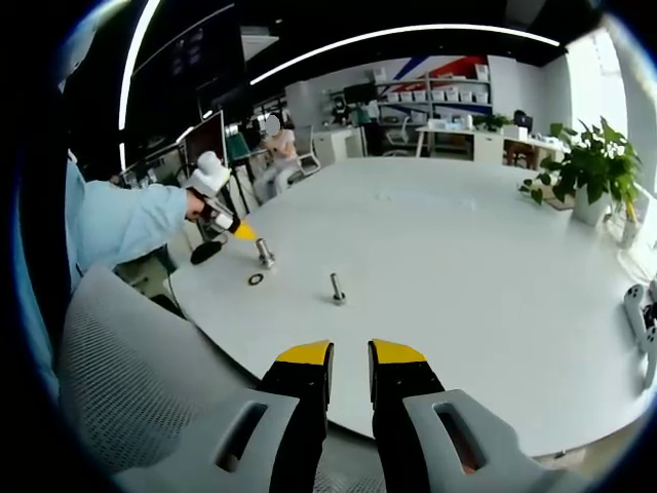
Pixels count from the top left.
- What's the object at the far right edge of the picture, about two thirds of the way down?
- It looks like a white game controller, partly cut off by the edge of the view.
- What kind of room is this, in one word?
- Office
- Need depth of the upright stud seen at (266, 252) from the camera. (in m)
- The distance from the camera to the upright stud seen at (266, 252) is 0.442 meters.
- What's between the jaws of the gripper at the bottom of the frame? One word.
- Nothing
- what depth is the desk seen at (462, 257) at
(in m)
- The depth of the desk seen at (462, 257) is 0.374 meters.
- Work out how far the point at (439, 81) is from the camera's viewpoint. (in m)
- The camera sees the point at (439, 81) at a depth of 3.635 meters.
